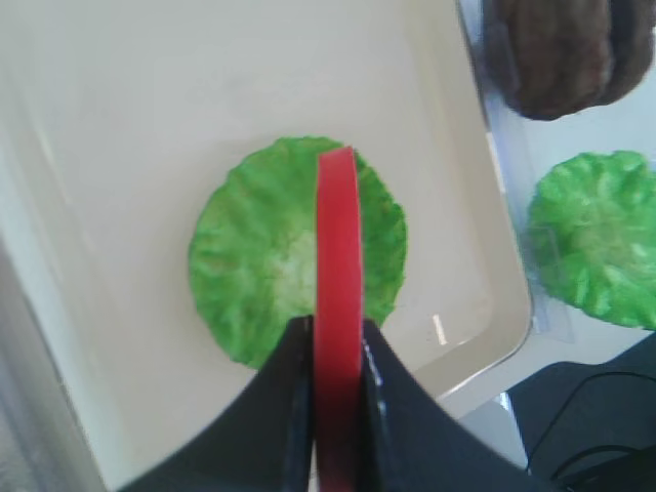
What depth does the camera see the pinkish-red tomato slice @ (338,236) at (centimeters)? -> 9.3 centimeters
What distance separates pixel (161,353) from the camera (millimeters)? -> 255 millimeters
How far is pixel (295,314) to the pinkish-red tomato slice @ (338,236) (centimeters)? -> 17.0 centimeters
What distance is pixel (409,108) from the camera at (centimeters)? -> 30.0 centimeters
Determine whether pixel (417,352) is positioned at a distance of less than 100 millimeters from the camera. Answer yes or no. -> No
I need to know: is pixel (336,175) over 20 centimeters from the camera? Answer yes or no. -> No
